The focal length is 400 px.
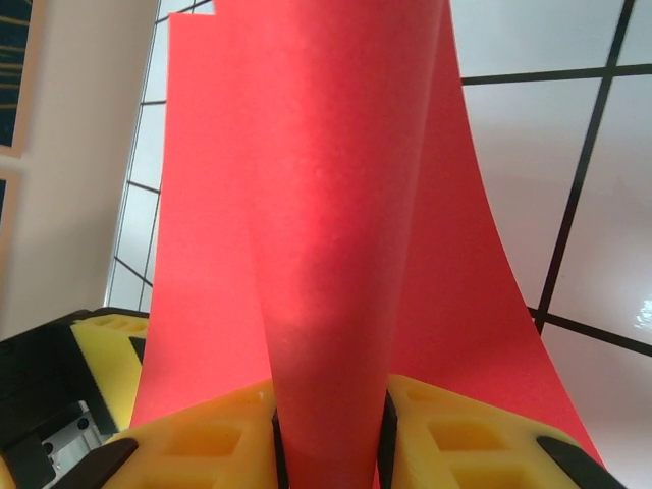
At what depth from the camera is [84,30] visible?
53.3 cm

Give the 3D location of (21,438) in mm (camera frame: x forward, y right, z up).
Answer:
(180, -137, -85)

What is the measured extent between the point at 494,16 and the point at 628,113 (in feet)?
0.259

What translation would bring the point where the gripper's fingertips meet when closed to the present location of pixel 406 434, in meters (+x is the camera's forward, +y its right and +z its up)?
(-0.028, 0.011, 0.004)

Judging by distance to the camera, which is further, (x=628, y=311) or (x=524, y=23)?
(x=524, y=23)

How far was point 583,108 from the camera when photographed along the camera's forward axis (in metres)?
0.161

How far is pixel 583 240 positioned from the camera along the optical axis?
15.8cm

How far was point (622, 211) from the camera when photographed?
0.490 feet

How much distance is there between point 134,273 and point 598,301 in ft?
1.510

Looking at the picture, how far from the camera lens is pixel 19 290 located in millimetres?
553

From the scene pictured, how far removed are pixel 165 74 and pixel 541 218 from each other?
0.458 meters

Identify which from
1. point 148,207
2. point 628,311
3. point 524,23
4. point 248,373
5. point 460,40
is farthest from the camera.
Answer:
point 148,207

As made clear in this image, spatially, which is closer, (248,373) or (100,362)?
(248,373)

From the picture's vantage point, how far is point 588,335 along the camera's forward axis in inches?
6.06

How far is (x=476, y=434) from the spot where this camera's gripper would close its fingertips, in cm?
3.3

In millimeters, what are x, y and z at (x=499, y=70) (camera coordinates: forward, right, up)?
(187, 81, 83)

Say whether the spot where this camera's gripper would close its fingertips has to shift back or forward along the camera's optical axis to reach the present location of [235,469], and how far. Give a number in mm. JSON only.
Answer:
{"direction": "back", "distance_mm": 37}

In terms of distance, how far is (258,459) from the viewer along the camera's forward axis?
61 millimetres

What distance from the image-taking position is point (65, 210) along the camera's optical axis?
0.564 meters

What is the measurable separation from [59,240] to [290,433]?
62.8 centimetres

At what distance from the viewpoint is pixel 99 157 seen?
57.6 centimetres

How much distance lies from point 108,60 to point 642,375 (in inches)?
26.12

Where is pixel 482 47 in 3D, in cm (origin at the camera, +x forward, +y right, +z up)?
(19.4, 7.6, 9.8)

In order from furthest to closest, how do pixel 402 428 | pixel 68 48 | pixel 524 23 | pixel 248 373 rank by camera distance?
1. pixel 68 48
2. pixel 524 23
3. pixel 248 373
4. pixel 402 428

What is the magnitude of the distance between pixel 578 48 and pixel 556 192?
2.35 inches

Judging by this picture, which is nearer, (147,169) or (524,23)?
(524,23)

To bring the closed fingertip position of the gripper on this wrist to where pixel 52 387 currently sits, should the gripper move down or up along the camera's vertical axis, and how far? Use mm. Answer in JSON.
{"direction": "down", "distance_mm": 34}
